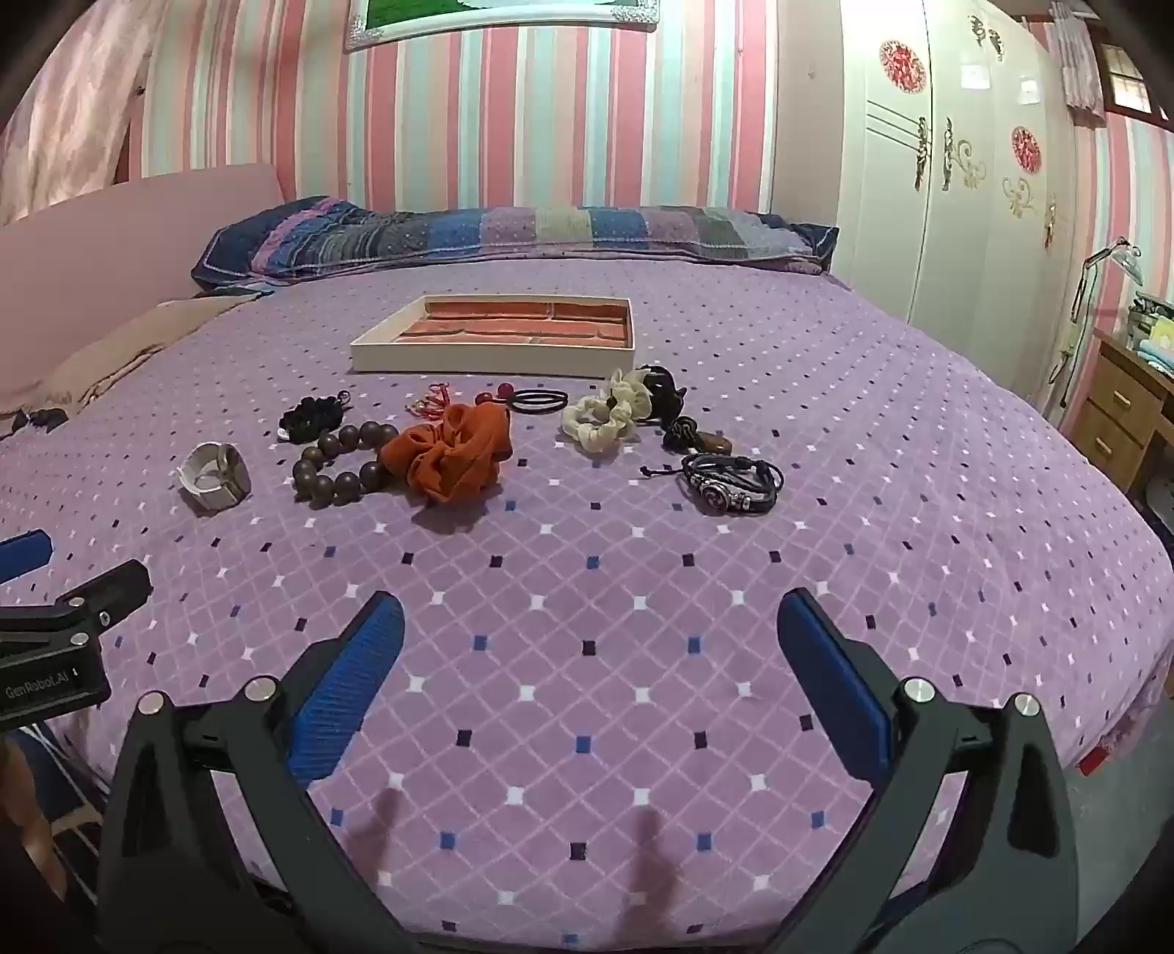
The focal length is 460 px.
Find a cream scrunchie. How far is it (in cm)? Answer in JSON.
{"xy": [613, 419], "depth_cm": 33.3}
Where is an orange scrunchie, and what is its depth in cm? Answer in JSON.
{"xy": [450, 459], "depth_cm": 25.1}
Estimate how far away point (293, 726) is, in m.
0.056
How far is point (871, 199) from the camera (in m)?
1.118
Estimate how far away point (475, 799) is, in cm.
14.9
